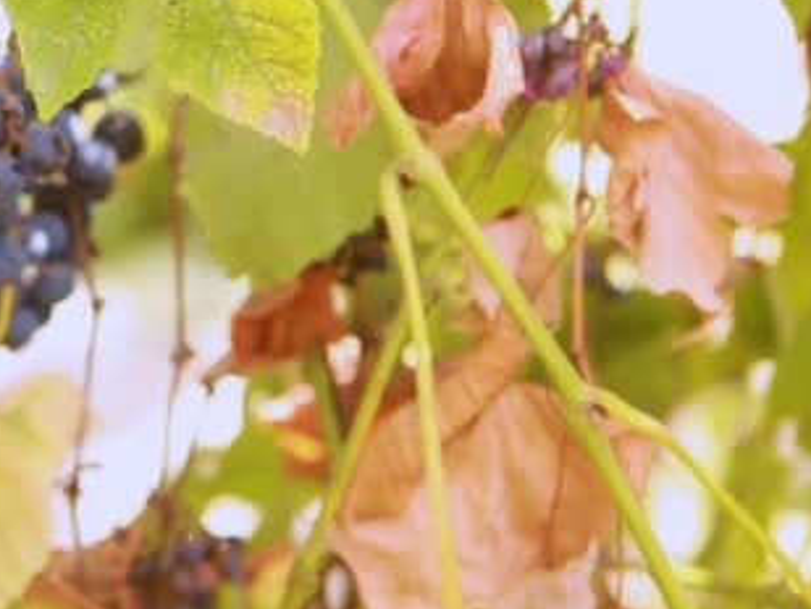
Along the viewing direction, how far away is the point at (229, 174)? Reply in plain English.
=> Relative to the camera, the point at (229, 174) sits at a depth of 103.0 centimetres.
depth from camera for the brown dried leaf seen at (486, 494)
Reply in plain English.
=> The z-distance from the camera to the brown dried leaf seen at (486, 494) is 90.3 centimetres.
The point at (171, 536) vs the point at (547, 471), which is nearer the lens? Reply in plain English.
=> The point at (171, 536) and the point at (547, 471) differ in depth, and the closer of them is the point at (547, 471).
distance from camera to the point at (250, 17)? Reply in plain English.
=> From the viewpoint of this photo, the point at (250, 17) is 81.2 centimetres away.
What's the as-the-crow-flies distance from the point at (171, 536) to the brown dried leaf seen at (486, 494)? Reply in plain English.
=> Taking depth into account, the point at (171, 536) and the brown dried leaf seen at (486, 494) are 25.6 centimetres apart.
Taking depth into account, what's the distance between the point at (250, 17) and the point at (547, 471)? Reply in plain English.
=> distance from the point at (250, 17) to the point at (547, 471) is roughly 17.0 centimetres
